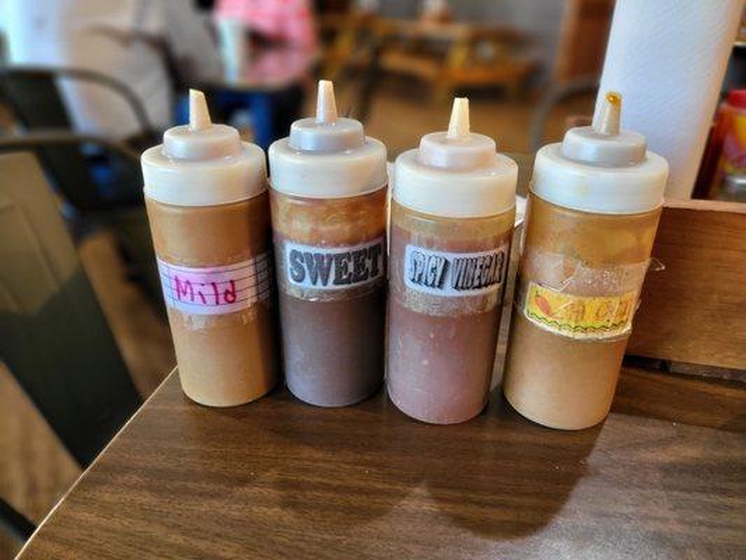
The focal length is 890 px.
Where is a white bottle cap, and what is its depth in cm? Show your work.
Location: (601, 167)
Endpoints: (533, 165), (666, 168)
Size in pixels = √((666 − 533)² + (168 − 165)²) = 133 px
Real size ≈ 6.5 cm
Depth = focal length × real size / size in pixels = 890 × 6.5 / 133 = 43.5 cm
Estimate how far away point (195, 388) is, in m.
0.512
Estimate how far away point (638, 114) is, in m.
0.528
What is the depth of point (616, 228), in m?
0.437
